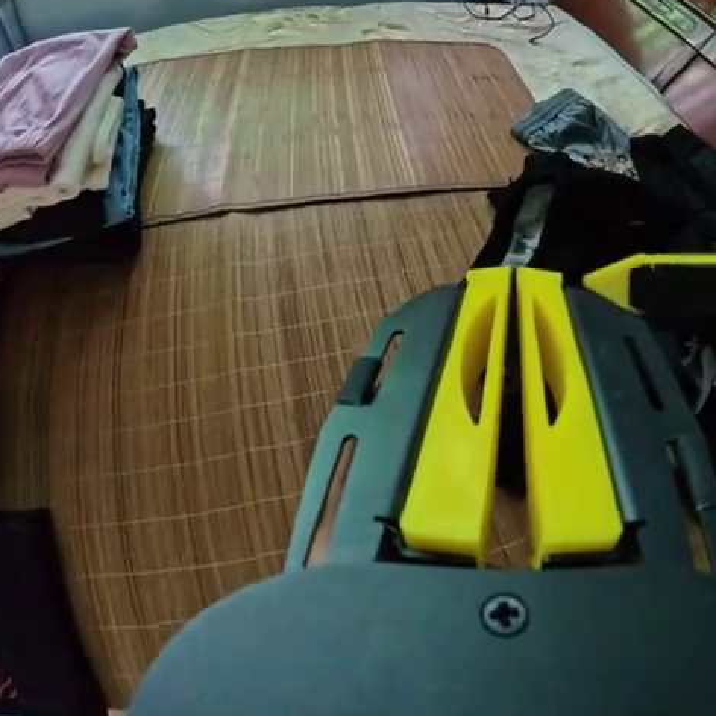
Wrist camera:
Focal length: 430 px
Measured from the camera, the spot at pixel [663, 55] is seventy-four centimetres away.
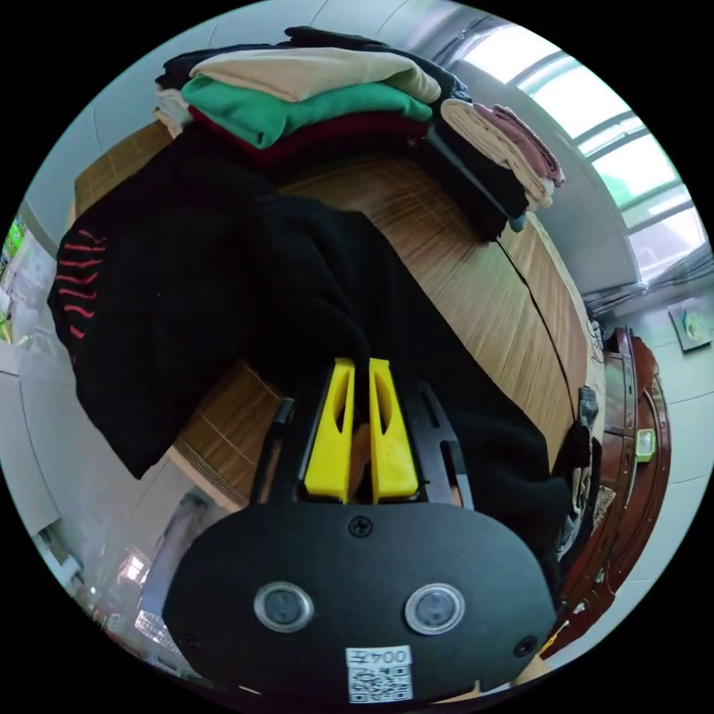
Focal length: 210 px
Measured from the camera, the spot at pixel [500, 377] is thirty-four centimetres away.
